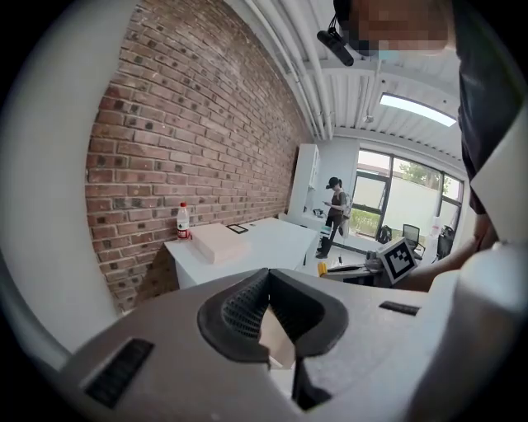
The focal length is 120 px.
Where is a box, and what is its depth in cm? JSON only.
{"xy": [219, 244], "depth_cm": 59.6}
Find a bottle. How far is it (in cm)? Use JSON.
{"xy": [182, 218], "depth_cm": 59.4}
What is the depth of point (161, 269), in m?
0.566
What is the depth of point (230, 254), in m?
0.603
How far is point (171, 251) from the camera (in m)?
0.520
